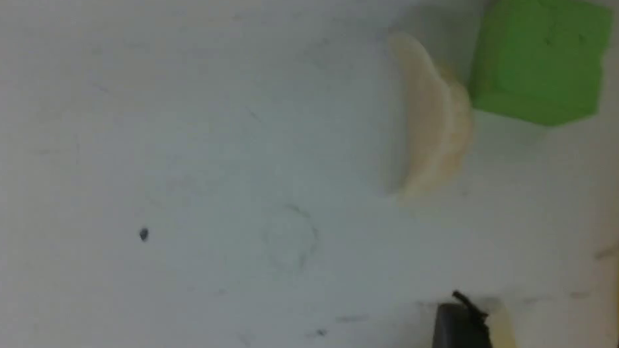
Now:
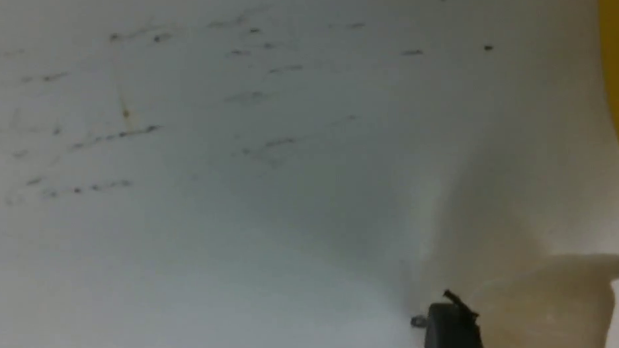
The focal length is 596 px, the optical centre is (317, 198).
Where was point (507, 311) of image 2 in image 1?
out of view
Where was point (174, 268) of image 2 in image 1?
out of view
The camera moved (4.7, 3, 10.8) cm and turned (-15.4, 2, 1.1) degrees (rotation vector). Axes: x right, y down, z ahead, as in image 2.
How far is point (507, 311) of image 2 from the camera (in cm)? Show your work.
In image 1: out of view, so can't triangulate
Estimated depth ~ 14.7 cm
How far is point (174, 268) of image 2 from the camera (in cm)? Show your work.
In image 1: out of view, so can't triangulate
Estimated depth ~ 14.0 cm
